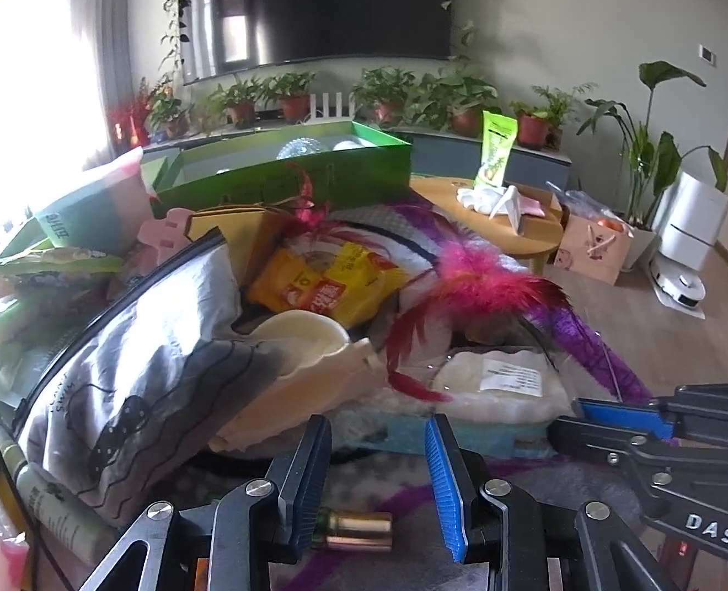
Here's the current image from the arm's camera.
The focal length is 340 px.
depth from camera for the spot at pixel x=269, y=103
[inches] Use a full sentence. Along the camera's viewing axis, the spot at pixel x=269, y=103 is 60 inches out.
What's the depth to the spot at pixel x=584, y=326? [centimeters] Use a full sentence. From the viewpoint of this photo, the spot at pixel x=584, y=326 is 21 centimeters away.
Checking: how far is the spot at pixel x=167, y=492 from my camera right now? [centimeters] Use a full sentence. The spot at pixel x=167, y=492 appears at a camera distance of 12 centimeters.
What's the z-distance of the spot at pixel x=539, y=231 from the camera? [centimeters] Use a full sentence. From where the picture was taken, the spot at pixel x=539, y=231 is about 59 centimeters away.
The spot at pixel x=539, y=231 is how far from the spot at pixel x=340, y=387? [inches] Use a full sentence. The real-world distance between the spot at pixel x=340, y=387 and the spot at pixel x=539, y=231 is approximately 23 inches.
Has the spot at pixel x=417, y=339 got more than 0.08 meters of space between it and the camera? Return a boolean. true
